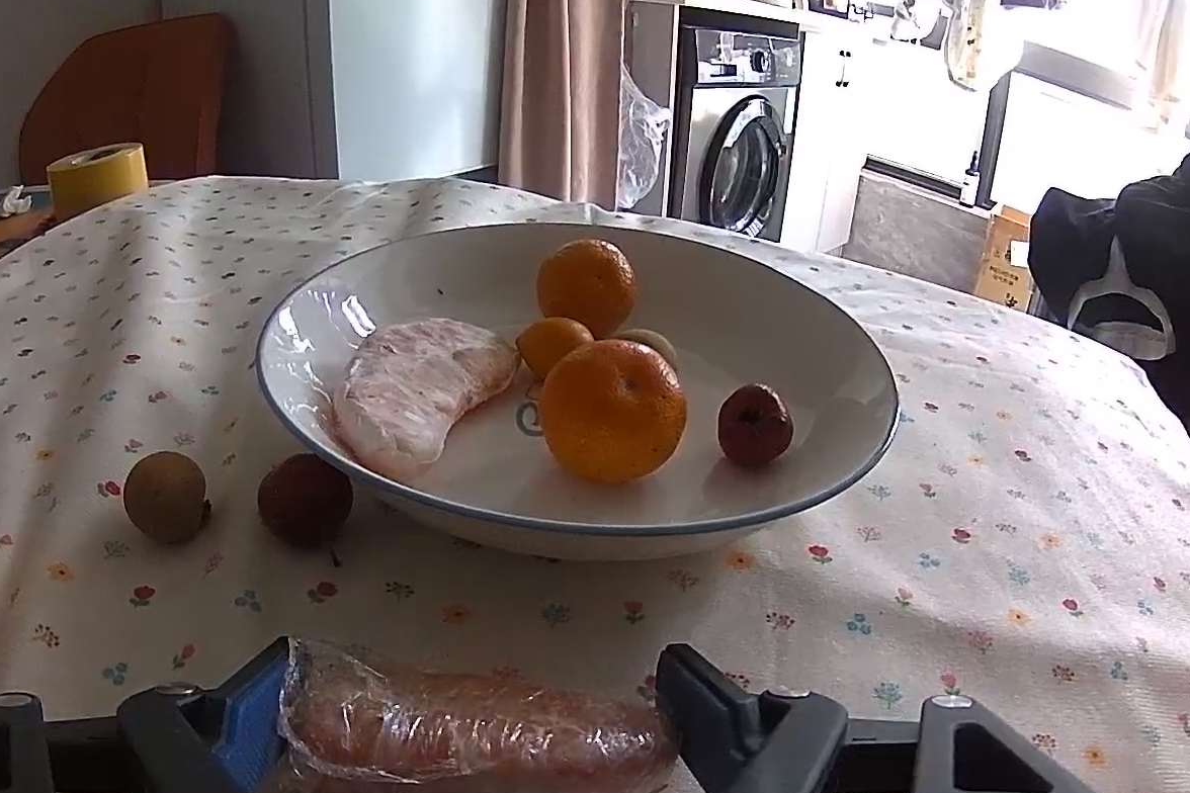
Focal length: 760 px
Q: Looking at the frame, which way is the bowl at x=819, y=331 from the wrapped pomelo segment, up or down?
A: Up
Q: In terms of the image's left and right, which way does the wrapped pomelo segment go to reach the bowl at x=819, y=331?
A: Right
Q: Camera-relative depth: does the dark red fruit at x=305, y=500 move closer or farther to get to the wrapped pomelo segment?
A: Closer
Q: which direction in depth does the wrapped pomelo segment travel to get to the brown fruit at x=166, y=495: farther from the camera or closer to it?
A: Farther
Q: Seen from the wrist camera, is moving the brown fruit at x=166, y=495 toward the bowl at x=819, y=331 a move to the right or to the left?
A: Right
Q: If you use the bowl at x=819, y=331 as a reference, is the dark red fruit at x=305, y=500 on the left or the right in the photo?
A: Left
